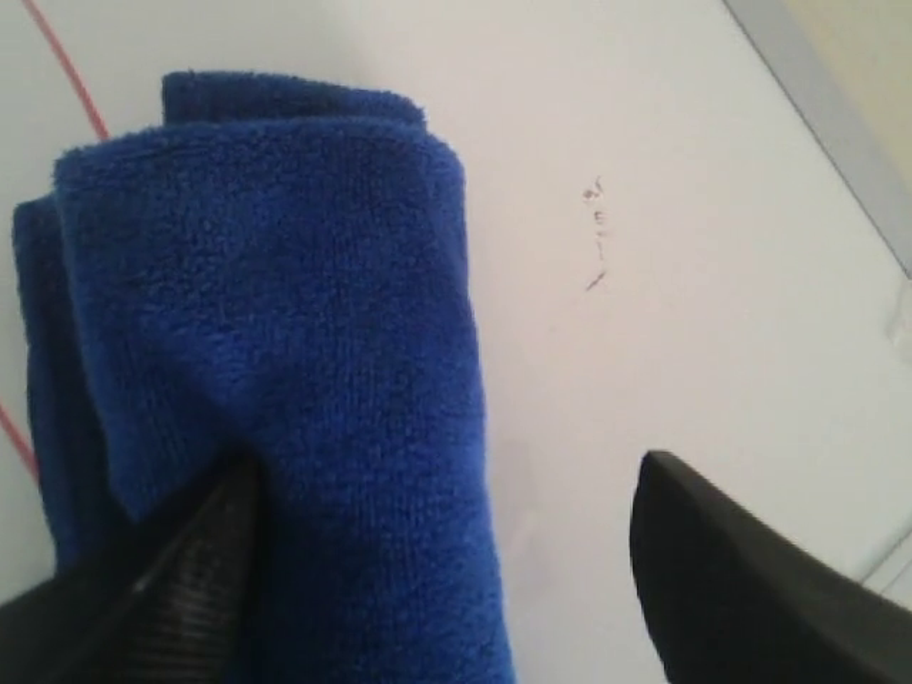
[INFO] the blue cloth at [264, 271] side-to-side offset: Left: 2.9 cm.
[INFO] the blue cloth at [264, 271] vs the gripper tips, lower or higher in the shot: Higher.
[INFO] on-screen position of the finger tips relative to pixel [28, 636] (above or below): Above.
